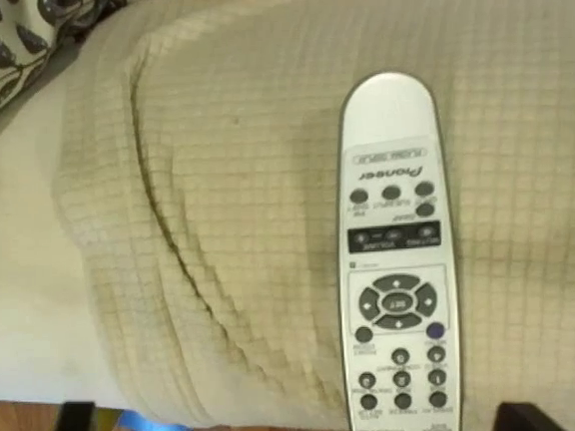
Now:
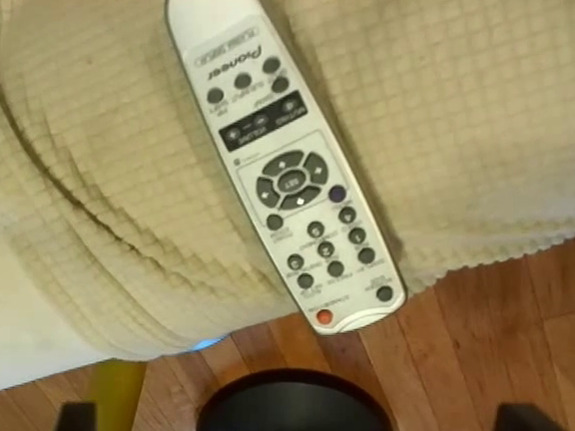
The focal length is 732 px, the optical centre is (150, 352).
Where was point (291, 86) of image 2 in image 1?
[435, 215]
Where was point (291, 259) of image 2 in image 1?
[364, 376]
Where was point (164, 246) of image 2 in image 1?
[238, 319]
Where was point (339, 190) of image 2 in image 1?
[439, 327]
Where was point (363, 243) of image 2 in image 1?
[440, 387]
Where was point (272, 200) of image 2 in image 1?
[371, 312]
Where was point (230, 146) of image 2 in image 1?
[352, 247]
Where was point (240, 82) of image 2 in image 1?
[388, 192]
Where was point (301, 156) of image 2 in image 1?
[417, 282]
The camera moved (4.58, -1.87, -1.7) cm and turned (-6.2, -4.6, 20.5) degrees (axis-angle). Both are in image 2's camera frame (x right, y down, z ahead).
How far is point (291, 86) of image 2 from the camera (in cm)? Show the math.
Same point in image 1: (435, 215)
Lens distortion: small
With the camera's turn undone = (435, 215) rotated by (6.2, 4.6, -20.5) degrees = (429, 17)
Parallax in x = 429 - 291 = 138 px
Pixels from centre = 429 - 150 = 279 px
Depth = (focal length * move right - pixels from centre * move ahead) / parallax = (732 * 4.58 - 279 * (-1.7)) / 138 = (3352.56 - (-474.3)) / 138 = 3826.86 / 138 = 27.7 cm
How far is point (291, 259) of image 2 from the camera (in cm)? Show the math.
Same point in image 1: (364, 376)
Lens distortion: small
With the camera's turn undone = (364, 376) rotated by (6.2, 4.6, -20.5) degrees = (411, 208)
Parallax in x = 411 - 291 = 120 px
Pixels from centre = 411 - 150 = 261 px
Depth = (focal length * move right - pixels from centre * move ahead) / parallax = (732 * 4.58 - 261 * (-1.7)) / 120 = (3352.56 - (-443.7)) / 120 = 3796.26 / 120 = 31.6 cm
